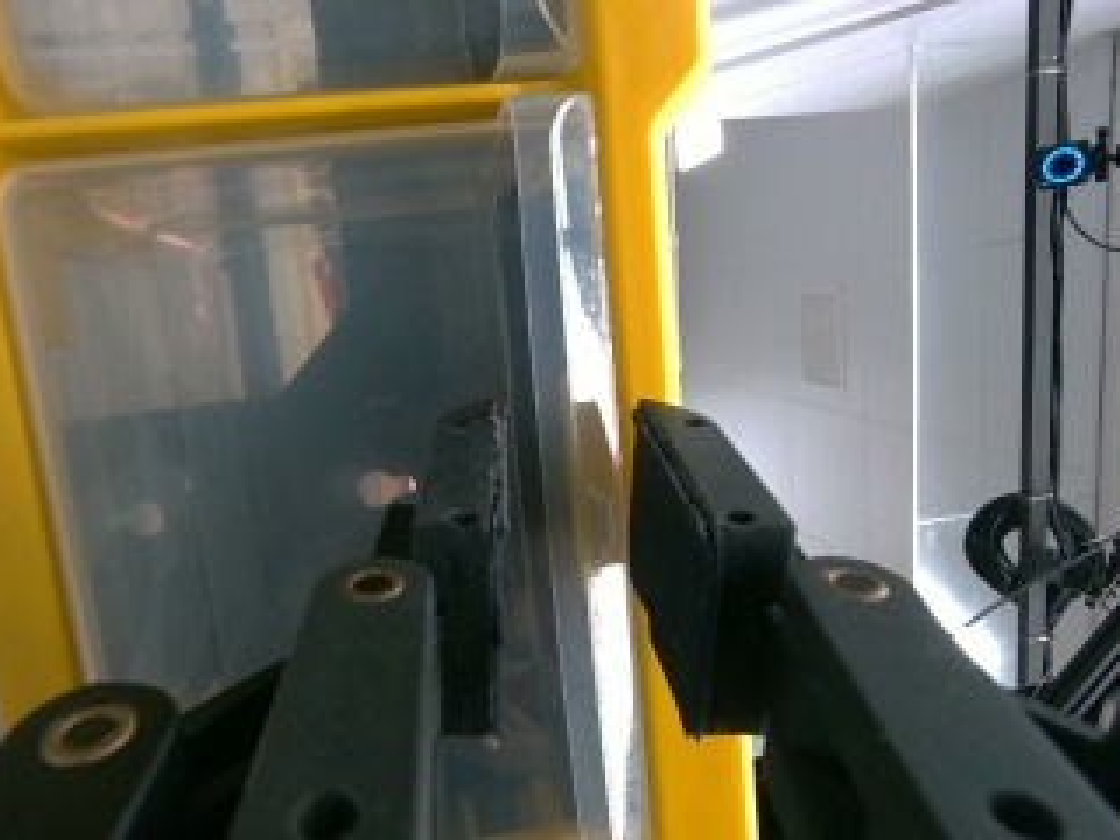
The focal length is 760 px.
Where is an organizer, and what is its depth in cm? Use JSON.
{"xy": [96, 54], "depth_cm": 10.5}
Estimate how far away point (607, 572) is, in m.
0.093
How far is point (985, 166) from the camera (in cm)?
176.7
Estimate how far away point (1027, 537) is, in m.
1.481
